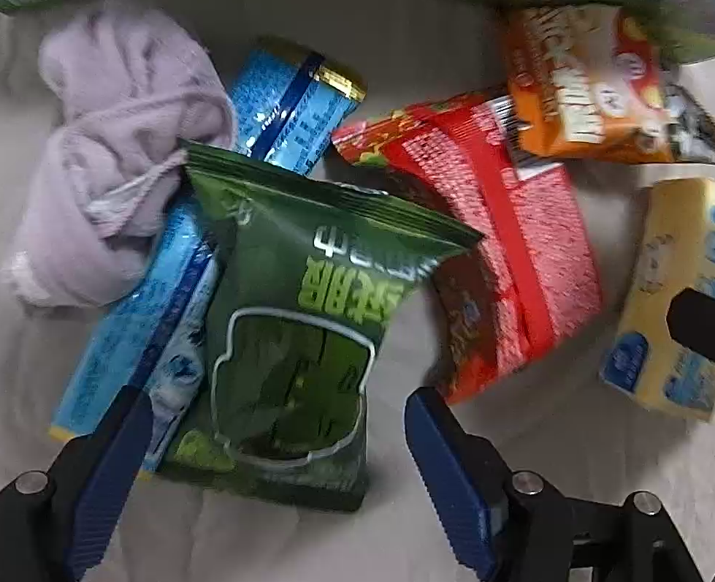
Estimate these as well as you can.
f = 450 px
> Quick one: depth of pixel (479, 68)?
approximately 140 mm
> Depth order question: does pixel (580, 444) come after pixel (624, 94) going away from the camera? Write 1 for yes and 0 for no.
1
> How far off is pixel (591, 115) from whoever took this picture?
approximately 123 mm
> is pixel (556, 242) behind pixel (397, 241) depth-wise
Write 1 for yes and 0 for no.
1
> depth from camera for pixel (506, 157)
approximately 133 mm
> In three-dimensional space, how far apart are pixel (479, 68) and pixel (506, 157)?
approximately 36 mm
